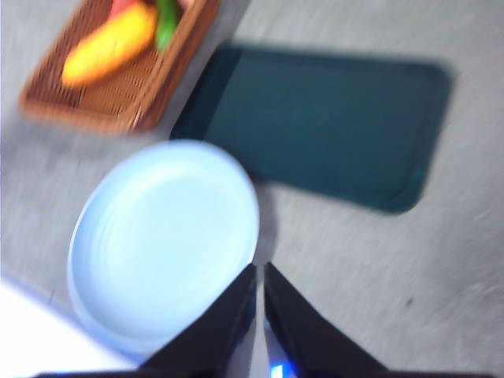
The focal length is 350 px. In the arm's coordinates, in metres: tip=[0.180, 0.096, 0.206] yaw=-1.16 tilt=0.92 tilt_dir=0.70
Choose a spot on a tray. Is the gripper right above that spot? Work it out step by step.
Tray: at (315, 127)
Spot straight below the gripper: (341, 333)
Error right in the image ≈ -0.004 m
Error up in the image ≈ 0.188 m
Image right, in the arm's axes = (cos(yaw), sin(yaw)) = (cos(-1.16), sin(-1.16)) = (0.399, -0.917)
Image up, in the arm's axes = (-sin(yaw), cos(yaw)) = (0.917, 0.399)
Move = error right × image right + error up × image up = -0.004 × (0.399, -0.917) + 0.188 × (0.917, 0.399) = (0.171, 0.079) m
Goal = tip + move = (0.180, 0.096) + (0.171, 0.079) = (0.351, 0.175) m
Distance to move = √(0.171² + 0.079²) = 0.188 m
Lined up (within 0.02 m)? 0.188 ≥ 0.02, so no
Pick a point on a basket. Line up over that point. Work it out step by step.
Basket: at (119, 66)
Spot straight below the gripper: (341, 333)
Error right in the image ≈ -0.256 m
Error up in the image ≈ 0.339 m
Image right, in the arm's axes = (cos(yaw), sin(yaw)) = (cos(-1.16), sin(-1.16)) = (0.399, -0.917)
Image up, in the arm's axes = (-sin(yaw), cos(yaw)) = (0.917, 0.399)
Move = error right × image right + error up × image up = -0.256 × (0.399, -0.917) + 0.339 × (0.917, 0.399) = (0.209, 0.370) m
Goal = tip + move = (0.180, 0.096) + (0.209, 0.370) = (0.389, 0.466) m
Distance to move = √(0.209² + 0.370²) = 0.425 m
Lined up already (within 0.02 m)? 0.425 ≥ 0.02, so no
